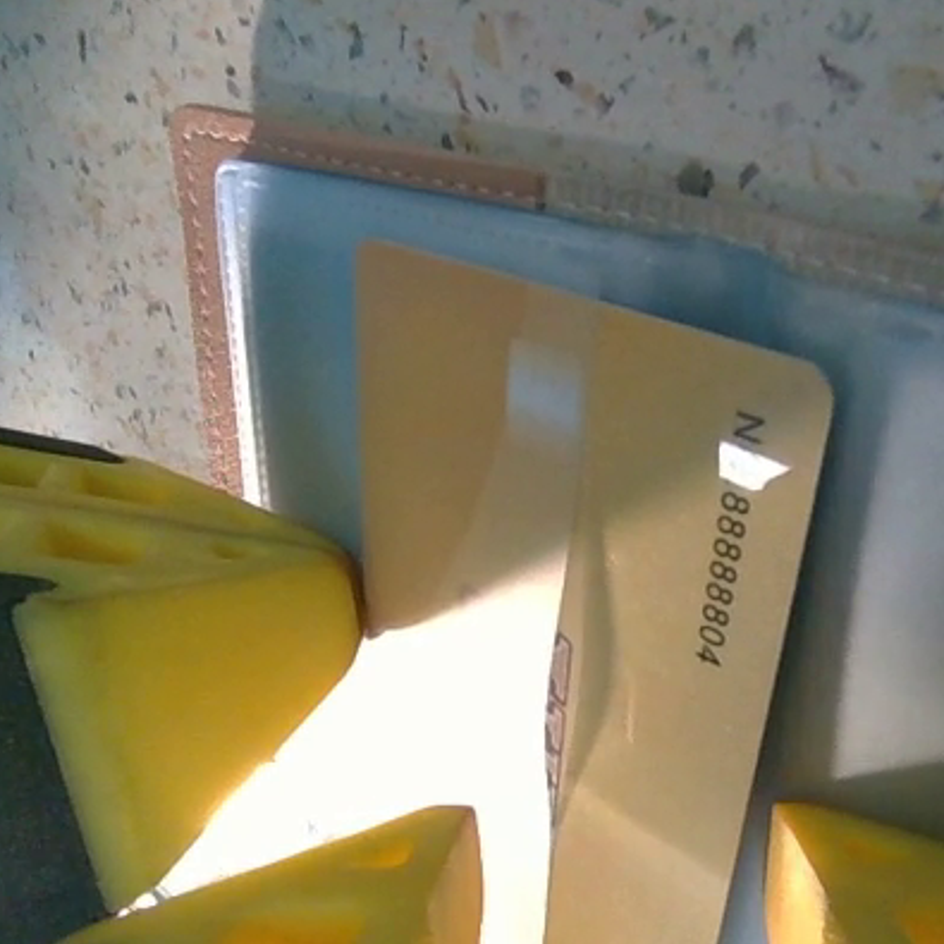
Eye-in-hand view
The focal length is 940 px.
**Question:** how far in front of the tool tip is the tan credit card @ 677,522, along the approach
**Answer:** 1.1 centimeters

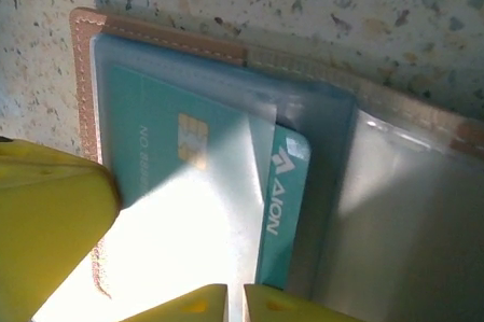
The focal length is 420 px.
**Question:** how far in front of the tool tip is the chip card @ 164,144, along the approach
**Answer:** 1.7 centimeters

